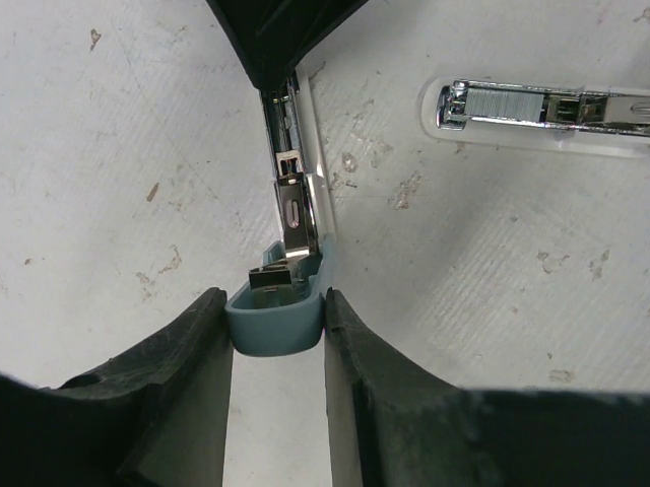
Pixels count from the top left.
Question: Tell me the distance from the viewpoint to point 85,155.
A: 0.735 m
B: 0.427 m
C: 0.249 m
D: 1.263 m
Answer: C

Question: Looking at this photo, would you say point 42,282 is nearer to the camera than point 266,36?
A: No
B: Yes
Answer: A

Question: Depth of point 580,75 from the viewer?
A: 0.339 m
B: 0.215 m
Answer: B

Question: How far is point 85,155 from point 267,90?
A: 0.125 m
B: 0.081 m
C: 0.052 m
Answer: A

